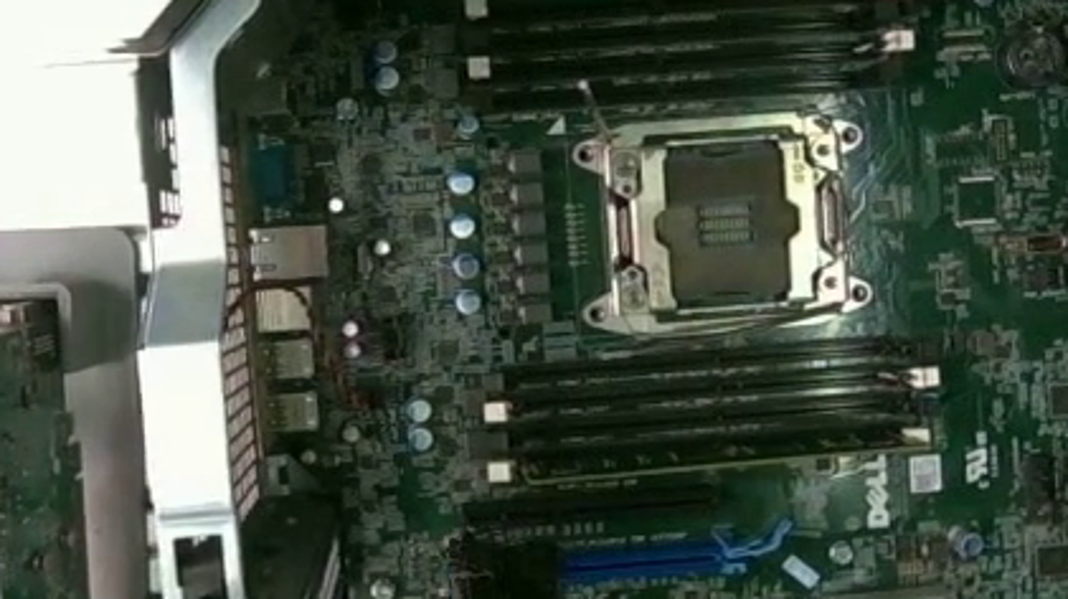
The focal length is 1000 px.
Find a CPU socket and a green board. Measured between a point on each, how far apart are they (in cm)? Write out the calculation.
CPU socket: at (721, 227), depth ~ 34.8 cm
Green board: at (975, 176), depth ~ 35.3 cm
Difference in the image plane ~ 9.4 cm
Depth difference = 35.3 - 34.8 = 0.5 cm
Distance = sqrt(difference in the image plane**2 + depth difference**2) = sqrt(9.4**2 + 0.5**2) = 9.4 cm
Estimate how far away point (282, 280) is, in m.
0.32
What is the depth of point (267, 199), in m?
0.34
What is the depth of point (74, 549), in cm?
34.3
